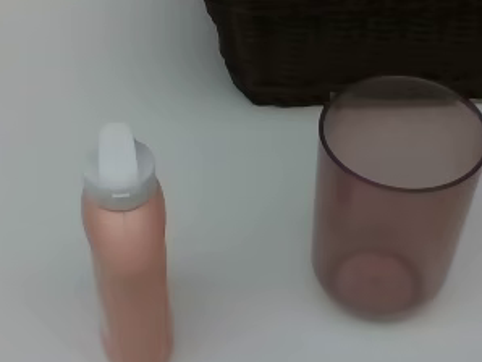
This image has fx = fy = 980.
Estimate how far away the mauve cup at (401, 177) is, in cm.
44.2
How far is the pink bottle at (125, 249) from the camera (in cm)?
39.5
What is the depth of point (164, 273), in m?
0.41
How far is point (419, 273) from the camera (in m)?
0.43
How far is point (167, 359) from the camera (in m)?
0.44
